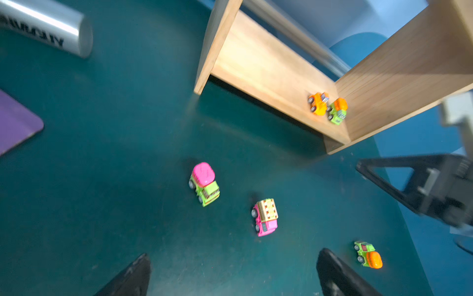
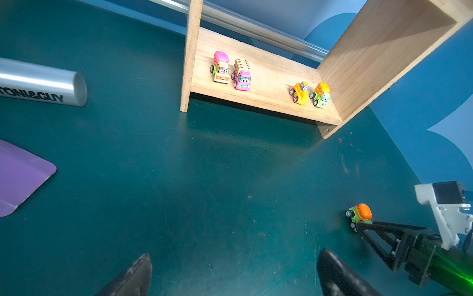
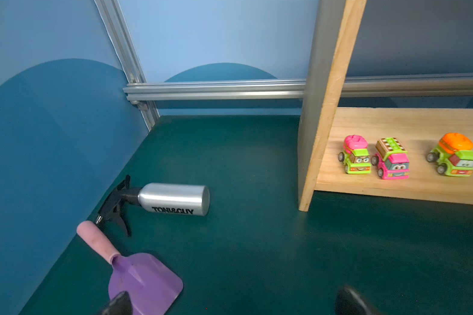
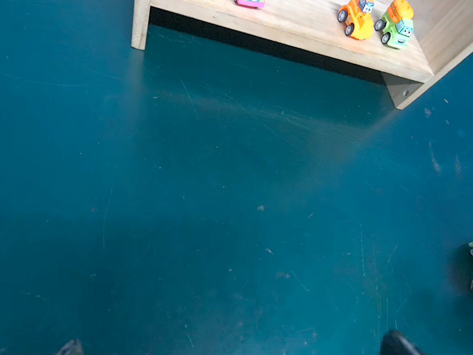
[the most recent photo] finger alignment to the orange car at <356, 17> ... 151 mm to the right and 91 mm up.
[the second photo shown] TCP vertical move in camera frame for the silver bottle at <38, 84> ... Up.
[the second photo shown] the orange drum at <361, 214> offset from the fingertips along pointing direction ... 188 mm.
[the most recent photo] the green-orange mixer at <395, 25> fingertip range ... 402 mm.
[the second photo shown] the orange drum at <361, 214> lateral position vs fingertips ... 259 mm to the right.
